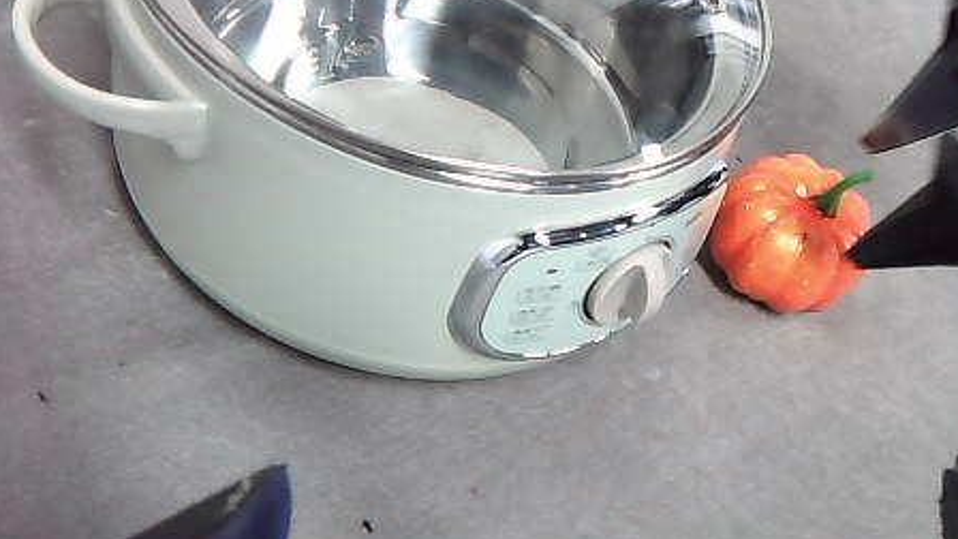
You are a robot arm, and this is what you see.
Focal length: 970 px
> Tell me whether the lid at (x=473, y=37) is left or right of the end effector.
left
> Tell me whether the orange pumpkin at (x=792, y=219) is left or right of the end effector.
right
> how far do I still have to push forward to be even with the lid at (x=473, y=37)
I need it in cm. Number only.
38.6
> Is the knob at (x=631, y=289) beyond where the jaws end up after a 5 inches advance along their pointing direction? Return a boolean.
True
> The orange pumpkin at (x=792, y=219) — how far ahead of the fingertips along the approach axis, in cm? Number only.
33.6
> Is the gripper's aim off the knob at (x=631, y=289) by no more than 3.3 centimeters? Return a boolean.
False
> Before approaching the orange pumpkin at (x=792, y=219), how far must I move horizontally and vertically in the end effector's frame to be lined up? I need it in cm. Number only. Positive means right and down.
(8.3, 5.7)
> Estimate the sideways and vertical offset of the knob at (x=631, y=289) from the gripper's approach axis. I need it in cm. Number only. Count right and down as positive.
(0.4, 5.2)
